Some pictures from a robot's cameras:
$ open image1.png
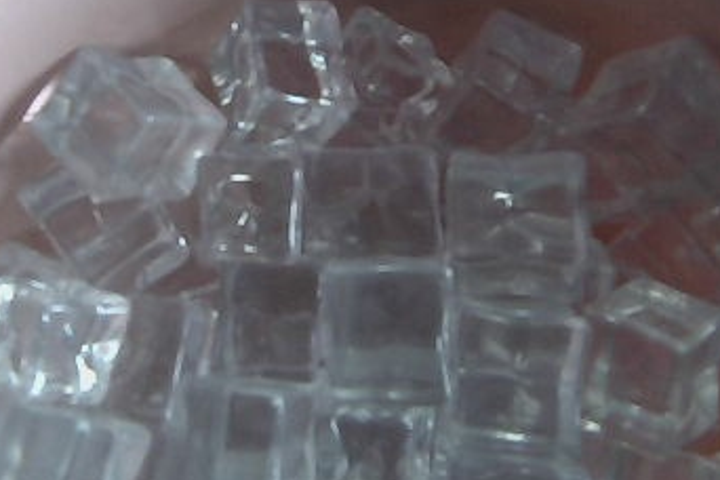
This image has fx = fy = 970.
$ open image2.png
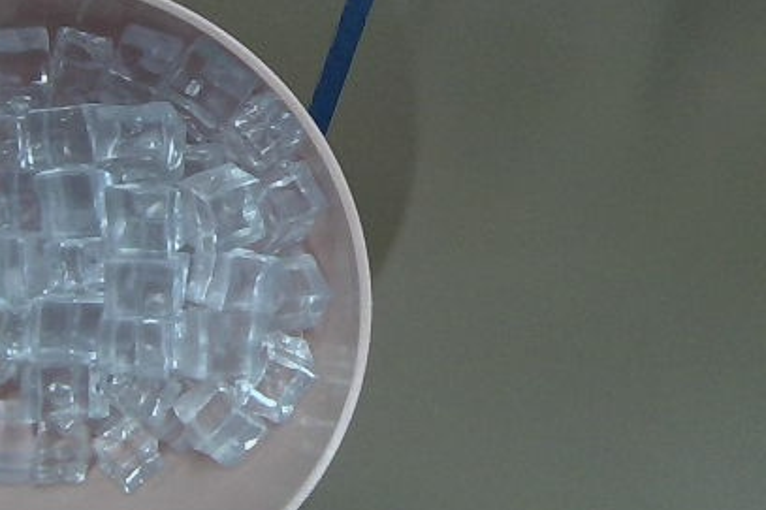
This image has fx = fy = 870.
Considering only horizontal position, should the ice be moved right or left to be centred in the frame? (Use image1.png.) Right
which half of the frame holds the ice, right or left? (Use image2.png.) Left
